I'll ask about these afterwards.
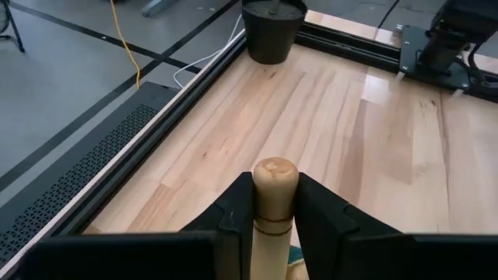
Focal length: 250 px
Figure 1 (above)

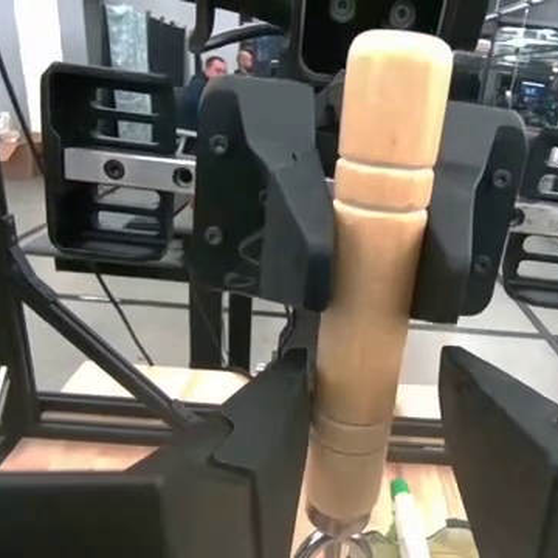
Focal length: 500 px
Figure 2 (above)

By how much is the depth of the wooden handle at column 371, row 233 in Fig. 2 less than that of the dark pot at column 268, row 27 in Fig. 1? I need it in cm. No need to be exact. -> 34
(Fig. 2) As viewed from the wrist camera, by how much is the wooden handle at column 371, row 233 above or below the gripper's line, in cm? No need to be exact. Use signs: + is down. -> -3
